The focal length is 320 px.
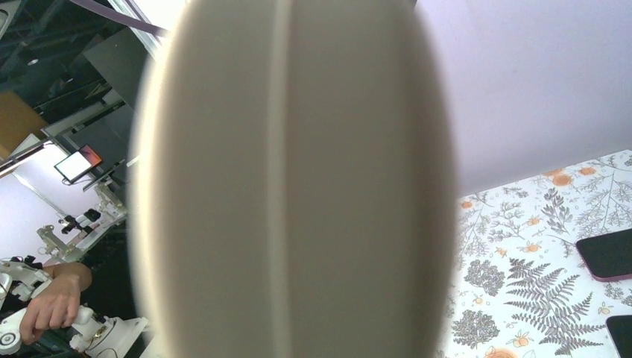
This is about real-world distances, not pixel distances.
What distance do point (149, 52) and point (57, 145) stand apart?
3.234m

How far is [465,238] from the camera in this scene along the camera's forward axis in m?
0.589

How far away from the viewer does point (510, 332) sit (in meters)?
0.426

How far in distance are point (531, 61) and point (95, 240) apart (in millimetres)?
3465

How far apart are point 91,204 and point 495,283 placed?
151.63 inches

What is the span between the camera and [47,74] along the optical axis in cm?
396.8

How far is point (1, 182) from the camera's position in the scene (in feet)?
10.481

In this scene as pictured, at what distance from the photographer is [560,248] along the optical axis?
474mm

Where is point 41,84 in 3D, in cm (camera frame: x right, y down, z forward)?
(-341.8, -120.2, 392.4)

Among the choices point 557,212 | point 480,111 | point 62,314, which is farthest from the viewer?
point 62,314

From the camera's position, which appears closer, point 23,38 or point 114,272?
point 114,272

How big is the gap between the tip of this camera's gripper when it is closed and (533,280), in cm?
49.3

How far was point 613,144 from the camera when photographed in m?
0.595

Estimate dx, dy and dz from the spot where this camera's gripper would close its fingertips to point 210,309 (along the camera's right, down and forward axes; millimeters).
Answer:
(-21, -11, -37)

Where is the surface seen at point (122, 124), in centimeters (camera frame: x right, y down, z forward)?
(-226.9, -66.2, 370.1)

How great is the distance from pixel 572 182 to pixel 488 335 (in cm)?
31.8

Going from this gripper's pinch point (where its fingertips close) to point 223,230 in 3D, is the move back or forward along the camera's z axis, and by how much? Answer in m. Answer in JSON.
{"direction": "back", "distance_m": 0.034}

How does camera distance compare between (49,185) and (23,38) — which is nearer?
(49,185)

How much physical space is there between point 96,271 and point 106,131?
289.1cm

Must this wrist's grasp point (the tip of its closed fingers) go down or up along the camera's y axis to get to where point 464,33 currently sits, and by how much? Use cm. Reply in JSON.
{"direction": "up", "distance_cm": 29.3}

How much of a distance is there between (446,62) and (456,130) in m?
0.144

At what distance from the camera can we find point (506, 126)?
62.8 cm

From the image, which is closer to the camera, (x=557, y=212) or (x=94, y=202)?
(x=557, y=212)

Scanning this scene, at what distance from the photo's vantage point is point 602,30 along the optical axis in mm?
504

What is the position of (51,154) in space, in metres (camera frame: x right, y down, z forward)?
(-2.617, -0.267, 3.121)

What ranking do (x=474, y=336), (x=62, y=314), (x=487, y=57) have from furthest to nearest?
(x=62, y=314), (x=487, y=57), (x=474, y=336)

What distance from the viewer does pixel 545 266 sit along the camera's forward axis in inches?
18.39
